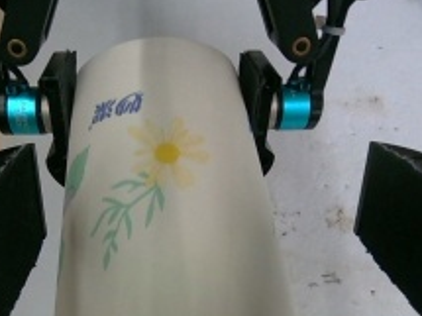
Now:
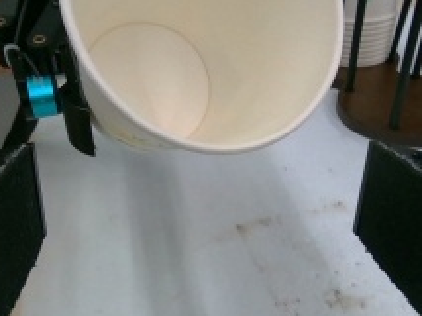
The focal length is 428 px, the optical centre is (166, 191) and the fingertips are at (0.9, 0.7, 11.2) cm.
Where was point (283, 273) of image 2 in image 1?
[291, 177]
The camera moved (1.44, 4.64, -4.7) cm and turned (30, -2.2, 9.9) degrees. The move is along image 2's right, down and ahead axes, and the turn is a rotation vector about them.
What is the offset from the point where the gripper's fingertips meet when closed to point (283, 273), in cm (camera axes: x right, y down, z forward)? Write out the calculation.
In image 1: (291, 177)
Lens distortion: small
Without the rotation = (291, 177) rotated by (-30, 2.2, -9.9) degrees = (342, 392)
Disparity in y = 392 - 273 = 119 px
Pixels from centre = 392 - 191 = 201 px
Depth = (focal length * move down - pixels from centre * move ahead) / disparity = (428 * 4.64 - 201 * (-4.7)) / 119 = (1985.92 - (-944.7)) / 119 = 2930.62 / 119 = 24.6 cm
Right of the camera = (x - centre x) * depth / focal length = (283 - 166) * 24.6 / 428 = 6.7 cm
Down from the camera = (y - centre y) * depth / focal length = (273 - 191) * 24.6 / 428 = 4.7 cm
From the fingertips = (right, down, depth) - fingertips = (6.7, 4.7, 24.6) - (0.9, 0.7, 11.2) = (5.8, 4.0, 13.4) cm
Would the fingertips close on that exact spot? no
